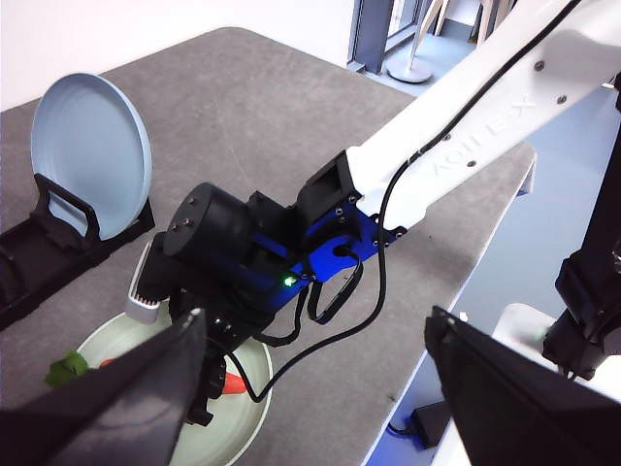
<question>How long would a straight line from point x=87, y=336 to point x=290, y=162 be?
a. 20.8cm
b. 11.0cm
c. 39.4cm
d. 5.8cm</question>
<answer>c</answer>
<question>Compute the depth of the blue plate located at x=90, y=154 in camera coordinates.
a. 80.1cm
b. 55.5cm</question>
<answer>b</answer>
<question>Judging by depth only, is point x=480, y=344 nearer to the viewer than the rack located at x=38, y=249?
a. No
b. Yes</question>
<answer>b</answer>
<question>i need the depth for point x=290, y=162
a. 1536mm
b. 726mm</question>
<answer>b</answer>
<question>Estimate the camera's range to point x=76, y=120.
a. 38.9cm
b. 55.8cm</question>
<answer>b</answer>
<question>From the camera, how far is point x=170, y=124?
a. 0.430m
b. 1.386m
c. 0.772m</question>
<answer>c</answer>
